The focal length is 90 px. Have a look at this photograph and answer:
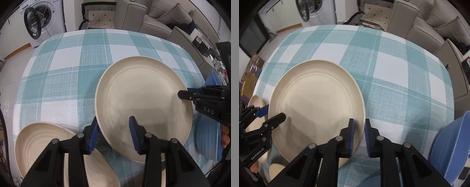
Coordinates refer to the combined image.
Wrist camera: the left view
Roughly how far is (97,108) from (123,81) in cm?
7.2

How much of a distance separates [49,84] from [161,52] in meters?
0.329

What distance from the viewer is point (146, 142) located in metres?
0.068

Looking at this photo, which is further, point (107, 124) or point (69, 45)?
point (69, 45)

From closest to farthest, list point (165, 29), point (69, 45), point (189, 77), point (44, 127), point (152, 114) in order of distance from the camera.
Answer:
point (44, 127)
point (152, 114)
point (69, 45)
point (189, 77)
point (165, 29)

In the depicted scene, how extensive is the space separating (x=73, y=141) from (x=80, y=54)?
0.619 ft

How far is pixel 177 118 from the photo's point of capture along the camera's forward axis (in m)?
0.145

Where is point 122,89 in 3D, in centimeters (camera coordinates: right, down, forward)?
(1.2, -0.9, 15.2)

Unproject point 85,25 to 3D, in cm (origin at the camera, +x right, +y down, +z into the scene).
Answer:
(-46.3, -111.1, 100.8)

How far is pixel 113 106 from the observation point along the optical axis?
0.454 feet

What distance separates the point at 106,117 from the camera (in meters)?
0.126

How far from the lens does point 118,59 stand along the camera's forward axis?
0.628 ft

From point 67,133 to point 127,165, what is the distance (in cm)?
10.5

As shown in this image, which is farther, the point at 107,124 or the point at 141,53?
the point at 141,53

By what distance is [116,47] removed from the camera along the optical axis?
8.30 inches

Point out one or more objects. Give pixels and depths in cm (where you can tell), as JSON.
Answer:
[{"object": "cushioned chair", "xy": [101, 15]}, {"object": "washing machine", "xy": [42, 21]}, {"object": "checked tablecloth", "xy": [65, 72], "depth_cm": 15.9}, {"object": "cream plate", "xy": [144, 103], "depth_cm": 15.2}, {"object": "grey sofa", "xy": [158, 18]}, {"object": "cream bowl", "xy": [43, 141]}]

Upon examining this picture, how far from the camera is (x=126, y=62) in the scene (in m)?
0.158

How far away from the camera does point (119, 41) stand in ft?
0.737
